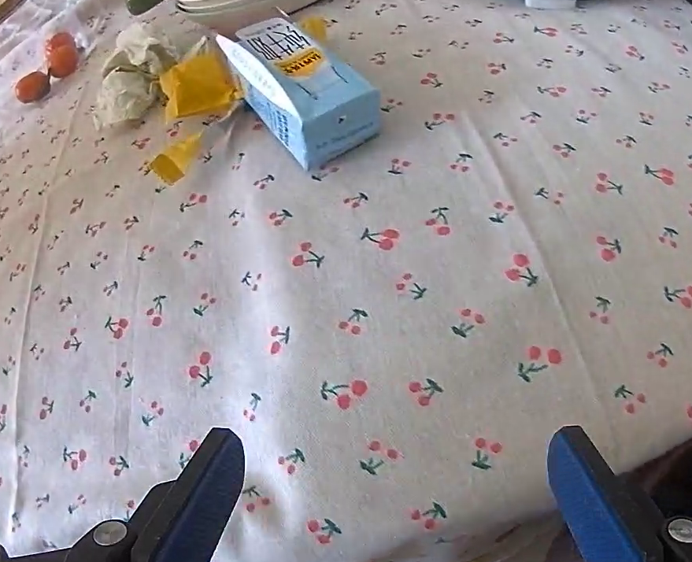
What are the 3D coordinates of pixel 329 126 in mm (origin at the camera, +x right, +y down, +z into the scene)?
(-9, -78, 236)

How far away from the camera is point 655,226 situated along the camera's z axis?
19.7 centimetres

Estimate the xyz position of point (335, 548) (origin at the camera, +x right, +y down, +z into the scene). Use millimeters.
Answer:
(-6, 100, 162)

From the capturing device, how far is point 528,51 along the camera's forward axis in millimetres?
286

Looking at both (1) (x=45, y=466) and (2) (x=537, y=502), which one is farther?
(1) (x=45, y=466)

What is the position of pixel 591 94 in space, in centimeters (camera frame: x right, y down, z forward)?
(14.6, -11.7, 25.3)

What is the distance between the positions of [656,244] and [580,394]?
3.41 inches

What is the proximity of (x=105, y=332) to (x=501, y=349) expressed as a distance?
20.8cm

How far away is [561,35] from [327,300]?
0.843 ft

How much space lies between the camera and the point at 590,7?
0.310 m

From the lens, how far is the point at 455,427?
0.562ft

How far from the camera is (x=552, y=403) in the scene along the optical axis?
0.547ft

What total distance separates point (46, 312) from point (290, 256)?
0.174 metres

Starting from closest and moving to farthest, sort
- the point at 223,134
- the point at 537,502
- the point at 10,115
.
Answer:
the point at 537,502, the point at 223,134, the point at 10,115

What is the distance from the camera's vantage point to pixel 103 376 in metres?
0.234

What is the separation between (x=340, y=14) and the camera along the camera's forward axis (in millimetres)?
352

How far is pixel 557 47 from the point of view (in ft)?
0.932

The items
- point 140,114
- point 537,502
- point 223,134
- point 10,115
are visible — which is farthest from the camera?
point 10,115

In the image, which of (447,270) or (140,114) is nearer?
(447,270)

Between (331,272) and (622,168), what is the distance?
6.29 inches

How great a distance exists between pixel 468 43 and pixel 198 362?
268mm

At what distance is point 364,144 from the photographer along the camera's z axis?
0.862 ft

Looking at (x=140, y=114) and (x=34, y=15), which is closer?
(x=140, y=114)
